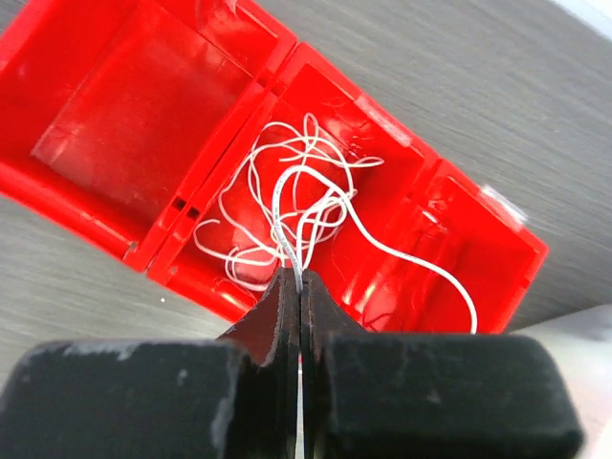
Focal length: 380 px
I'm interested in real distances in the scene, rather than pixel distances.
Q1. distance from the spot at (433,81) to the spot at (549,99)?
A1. about 13.3 cm

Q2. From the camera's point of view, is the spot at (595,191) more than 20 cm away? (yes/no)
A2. yes

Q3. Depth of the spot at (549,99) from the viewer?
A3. about 37.1 cm

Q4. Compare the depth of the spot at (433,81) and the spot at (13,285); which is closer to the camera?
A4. the spot at (13,285)

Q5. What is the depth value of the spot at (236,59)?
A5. about 28.3 cm

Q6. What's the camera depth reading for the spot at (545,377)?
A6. about 3.2 cm

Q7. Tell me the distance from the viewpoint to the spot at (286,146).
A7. about 30.2 cm

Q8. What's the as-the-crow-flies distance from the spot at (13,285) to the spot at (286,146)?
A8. about 22.2 cm

